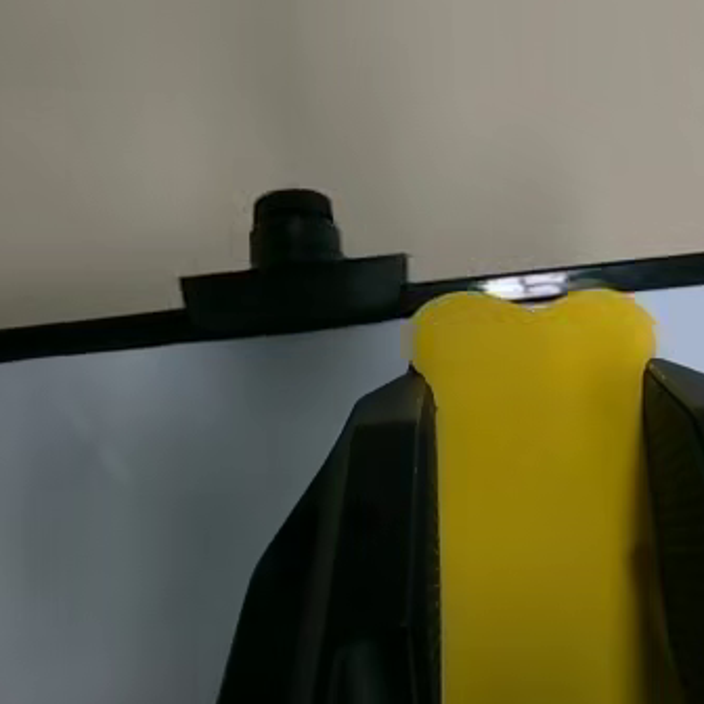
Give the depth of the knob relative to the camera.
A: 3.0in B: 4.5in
B
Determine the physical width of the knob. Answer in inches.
0.4in
